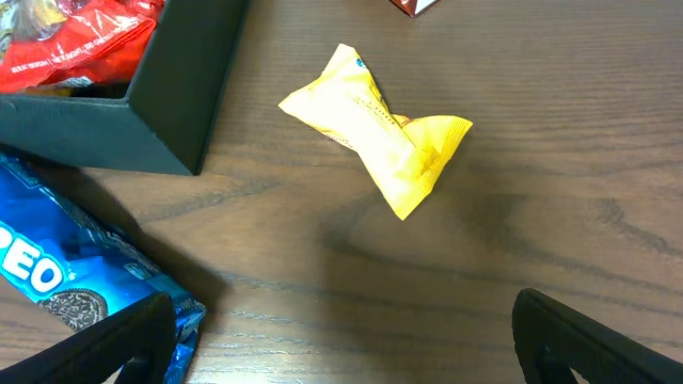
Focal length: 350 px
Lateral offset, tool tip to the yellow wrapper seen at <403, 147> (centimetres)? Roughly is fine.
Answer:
right by 3 cm
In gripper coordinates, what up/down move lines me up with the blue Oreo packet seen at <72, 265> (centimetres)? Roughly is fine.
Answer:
down by 3 cm
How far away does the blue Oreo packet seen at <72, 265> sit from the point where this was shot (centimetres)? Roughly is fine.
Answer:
about 17 cm
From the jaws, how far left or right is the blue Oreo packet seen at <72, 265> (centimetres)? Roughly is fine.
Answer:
left by 13 cm
